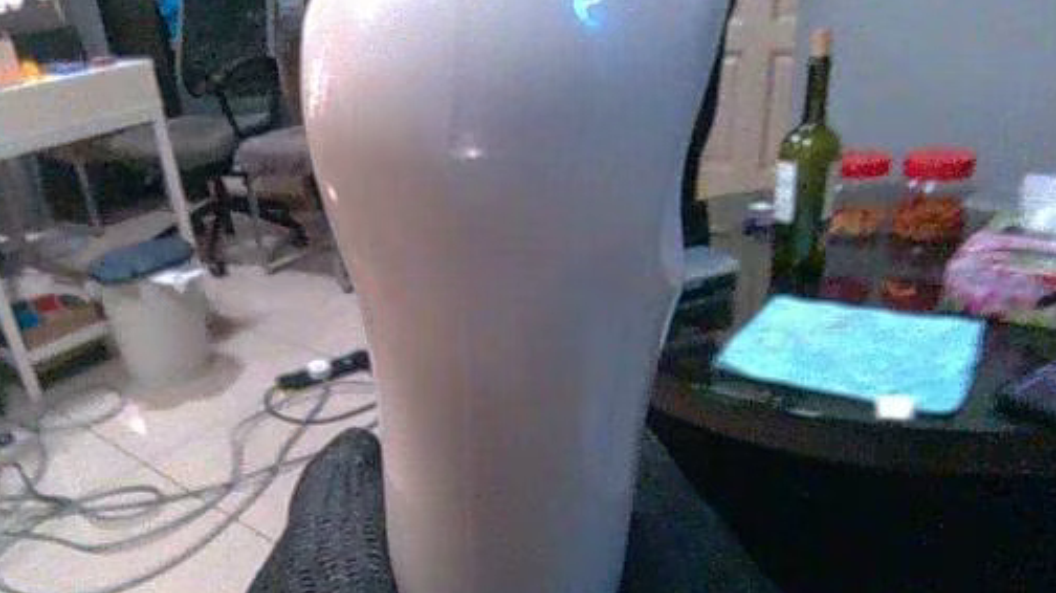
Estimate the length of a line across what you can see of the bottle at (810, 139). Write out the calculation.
Actual span ≈ 29.1 cm
Endpoints: (788, 287), (828, 31)
Apparent span = sqrt((828 - 788)^2 + (287 - 31)^2) = 259 px
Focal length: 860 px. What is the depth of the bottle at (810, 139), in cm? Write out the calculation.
Distance from the camera = focal length * actual span / apparent span = 860 * 29.1 / 259 = 96.6 cm
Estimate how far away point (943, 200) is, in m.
1.089
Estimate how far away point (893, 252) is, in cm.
109.9
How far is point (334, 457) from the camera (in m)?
0.081
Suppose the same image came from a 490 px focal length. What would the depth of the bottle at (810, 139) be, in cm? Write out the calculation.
Distance from the camera = focal length * actual span / apparent span = 490 * 29.1 / 259 = 55.1 cm
